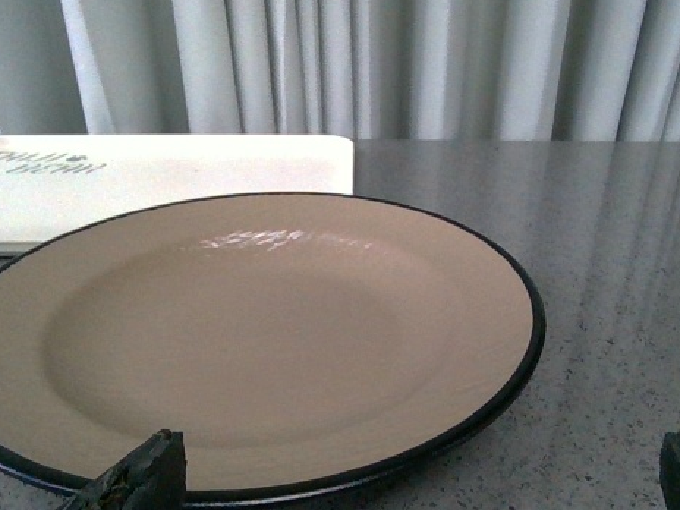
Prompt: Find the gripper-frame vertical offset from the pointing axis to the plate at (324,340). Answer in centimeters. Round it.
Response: down: 7 cm

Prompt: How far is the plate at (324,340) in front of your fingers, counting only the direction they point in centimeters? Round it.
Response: 15 cm

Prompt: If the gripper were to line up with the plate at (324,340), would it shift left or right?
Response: left

